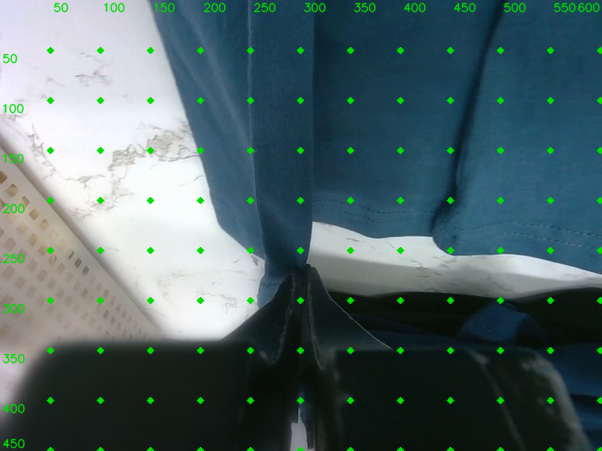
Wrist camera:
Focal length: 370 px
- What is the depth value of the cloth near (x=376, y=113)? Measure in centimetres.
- about 15.0cm
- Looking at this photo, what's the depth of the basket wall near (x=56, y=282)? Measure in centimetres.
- about 26.1cm
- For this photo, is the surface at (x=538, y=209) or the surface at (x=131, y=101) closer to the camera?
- the surface at (x=538, y=209)
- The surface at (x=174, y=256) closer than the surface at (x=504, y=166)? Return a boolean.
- false
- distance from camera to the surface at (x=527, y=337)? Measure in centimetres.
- about 17.6cm
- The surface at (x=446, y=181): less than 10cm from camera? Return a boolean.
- false
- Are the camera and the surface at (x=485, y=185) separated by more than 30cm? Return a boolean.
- false
